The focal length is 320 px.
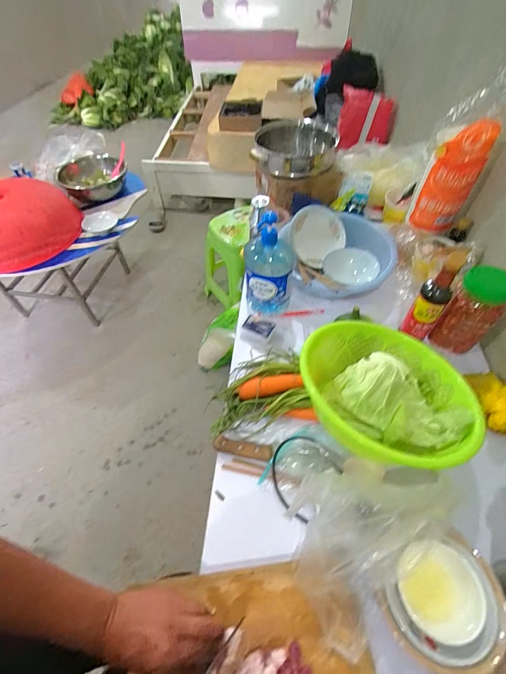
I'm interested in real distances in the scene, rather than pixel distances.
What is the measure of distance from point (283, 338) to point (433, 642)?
1.908 feet

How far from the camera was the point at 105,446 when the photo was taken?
1.419 meters

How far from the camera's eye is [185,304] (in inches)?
78.75

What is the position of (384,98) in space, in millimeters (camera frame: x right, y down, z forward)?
(619, -1127, 1488)

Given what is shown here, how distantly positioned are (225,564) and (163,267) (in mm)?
1952

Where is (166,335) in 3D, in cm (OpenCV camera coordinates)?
(-49.6, -0.6, 181.3)

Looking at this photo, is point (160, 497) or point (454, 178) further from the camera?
point (160, 497)

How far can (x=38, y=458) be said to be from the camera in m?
1.397

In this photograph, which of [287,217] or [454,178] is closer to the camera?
[454,178]

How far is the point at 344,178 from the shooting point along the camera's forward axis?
1.065 meters

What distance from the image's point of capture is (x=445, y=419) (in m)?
0.567

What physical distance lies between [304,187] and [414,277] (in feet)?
1.601

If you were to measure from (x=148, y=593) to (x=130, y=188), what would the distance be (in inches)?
73.04

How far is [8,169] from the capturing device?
171.9 centimetres

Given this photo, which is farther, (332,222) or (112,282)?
(112,282)

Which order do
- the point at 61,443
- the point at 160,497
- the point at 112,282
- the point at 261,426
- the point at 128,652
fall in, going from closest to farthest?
the point at 128,652 → the point at 261,426 → the point at 160,497 → the point at 61,443 → the point at 112,282

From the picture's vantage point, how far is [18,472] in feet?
4.461

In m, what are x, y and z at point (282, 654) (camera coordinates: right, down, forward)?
(0.041, 0.434, 0.431)

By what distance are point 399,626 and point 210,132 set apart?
2.689 metres

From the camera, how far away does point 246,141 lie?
2090mm

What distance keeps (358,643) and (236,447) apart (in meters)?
0.335

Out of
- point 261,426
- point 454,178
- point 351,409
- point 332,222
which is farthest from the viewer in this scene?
point 332,222

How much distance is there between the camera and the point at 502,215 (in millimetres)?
745
